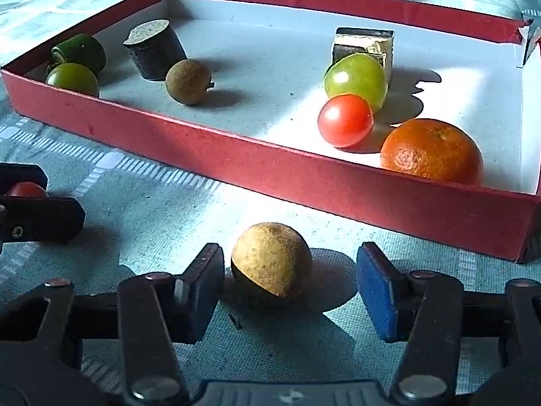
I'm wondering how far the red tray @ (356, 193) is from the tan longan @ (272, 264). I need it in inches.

1.9

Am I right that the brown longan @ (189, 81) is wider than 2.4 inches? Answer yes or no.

no

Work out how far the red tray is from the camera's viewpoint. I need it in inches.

6.9

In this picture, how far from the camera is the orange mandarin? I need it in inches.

6.9

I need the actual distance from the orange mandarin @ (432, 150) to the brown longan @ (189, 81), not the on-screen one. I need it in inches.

5.7

